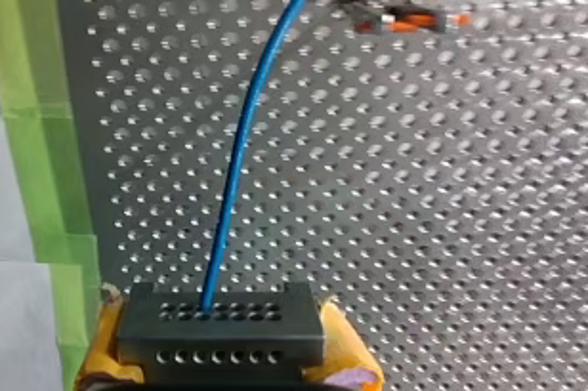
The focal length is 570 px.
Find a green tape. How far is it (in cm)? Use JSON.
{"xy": [23, 20], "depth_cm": 38.4}
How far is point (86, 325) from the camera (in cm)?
49.1
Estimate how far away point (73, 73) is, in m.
0.397
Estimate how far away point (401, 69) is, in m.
0.379
